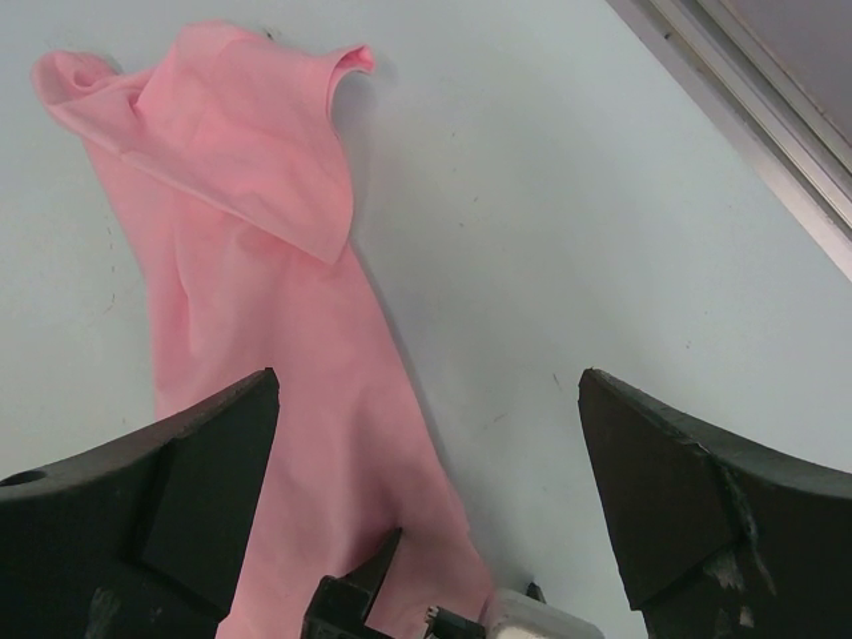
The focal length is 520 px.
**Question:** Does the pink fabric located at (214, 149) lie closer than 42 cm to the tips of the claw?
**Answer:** Yes.

